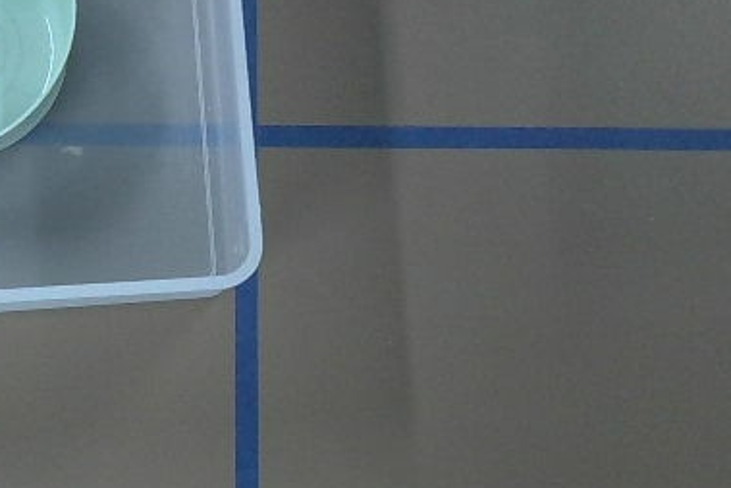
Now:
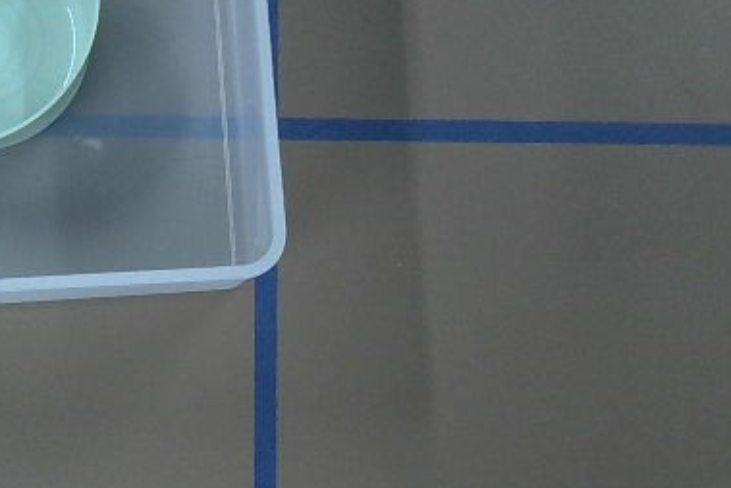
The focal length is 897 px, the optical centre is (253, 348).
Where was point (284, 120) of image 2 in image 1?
[263, 128]
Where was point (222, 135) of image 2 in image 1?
[201, 144]
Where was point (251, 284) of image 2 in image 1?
[232, 293]
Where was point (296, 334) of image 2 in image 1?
[277, 342]
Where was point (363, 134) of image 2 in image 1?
[343, 140]
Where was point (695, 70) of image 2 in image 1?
[673, 75]
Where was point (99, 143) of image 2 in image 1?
[79, 152]
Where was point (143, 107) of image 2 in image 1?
[122, 114]
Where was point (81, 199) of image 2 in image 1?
[61, 208]
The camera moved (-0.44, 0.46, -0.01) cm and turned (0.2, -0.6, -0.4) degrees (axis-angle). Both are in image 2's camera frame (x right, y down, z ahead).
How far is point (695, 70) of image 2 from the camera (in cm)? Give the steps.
Same point in image 1: (673, 75)
Lens distortion: small
Without the rotation = (673, 75) rotated by (-0.2, 0.6, 0.4) degrees = (686, 80)
Parallax in y = 80 − 70 = 10 px
Pixels from centre = 80 − 348 = -268 px
Depth = (focal length × move down − pixels from centre × move ahead) ÷ parallax = (897 × 0.46 − (-268) × (-0.01)) ÷ 10 = (412.62 − 2.68) ÷ 10 = 409.94 ÷ 10 = 41.0 cm
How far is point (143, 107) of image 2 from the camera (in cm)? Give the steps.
Same point in image 1: (122, 114)
Lens distortion: small
Without the rotation = (122, 114) rotated by (-0.2, 0.6, 0.4) degrees = (133, 117)
Parallax in x = 133 − 143 = -10 px
Pixels from centre = 133 − 253 = -120 px
Depth = (focal length × move right − pixels from centre × move ahead) ÷ parallax = (897 × (-0.44) − (-120) × (-0.01)) ÷ (-10) = (-394.68 − 1.2) ÷ (-10) = -395.88 ÷ (-10) = 39.6 cm
